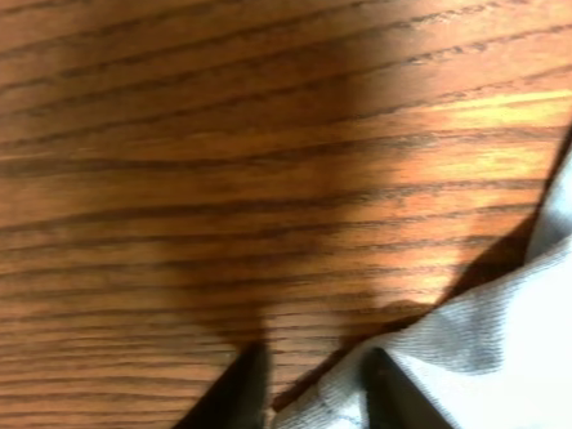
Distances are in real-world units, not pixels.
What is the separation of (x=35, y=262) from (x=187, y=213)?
3.5 cm

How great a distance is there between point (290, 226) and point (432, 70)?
38 millimetres

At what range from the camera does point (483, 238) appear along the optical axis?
0.081m

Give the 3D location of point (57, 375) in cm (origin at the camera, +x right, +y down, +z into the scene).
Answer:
(-5.4, 3.8, 10.2)

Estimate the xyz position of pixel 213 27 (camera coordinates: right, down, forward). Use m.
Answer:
(-0.012, -0.031, 0.070)

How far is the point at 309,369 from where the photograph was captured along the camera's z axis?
9.6cm

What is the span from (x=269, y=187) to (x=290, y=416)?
0.189ft

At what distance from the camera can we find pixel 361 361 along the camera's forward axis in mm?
92

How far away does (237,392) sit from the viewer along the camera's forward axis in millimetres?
74

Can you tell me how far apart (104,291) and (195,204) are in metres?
0.029

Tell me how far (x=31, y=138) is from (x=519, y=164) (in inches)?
3.55

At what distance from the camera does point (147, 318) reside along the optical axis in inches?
3.71

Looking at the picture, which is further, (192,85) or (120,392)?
(120,392)

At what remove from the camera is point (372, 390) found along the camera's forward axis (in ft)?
0.277

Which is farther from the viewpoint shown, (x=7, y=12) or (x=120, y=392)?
(x=120, y=392)

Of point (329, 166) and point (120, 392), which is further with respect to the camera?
point (120, 392)

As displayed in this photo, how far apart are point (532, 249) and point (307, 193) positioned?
46 mm

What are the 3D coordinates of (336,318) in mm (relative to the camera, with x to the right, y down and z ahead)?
(11, 23, 90)

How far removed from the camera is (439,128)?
0.240ft

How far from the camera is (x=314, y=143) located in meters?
0.076

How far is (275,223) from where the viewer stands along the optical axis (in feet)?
0.273
